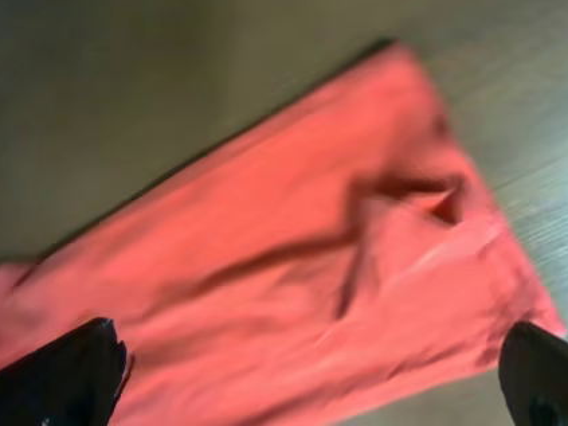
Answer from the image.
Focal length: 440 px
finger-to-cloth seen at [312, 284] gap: 0.21 m
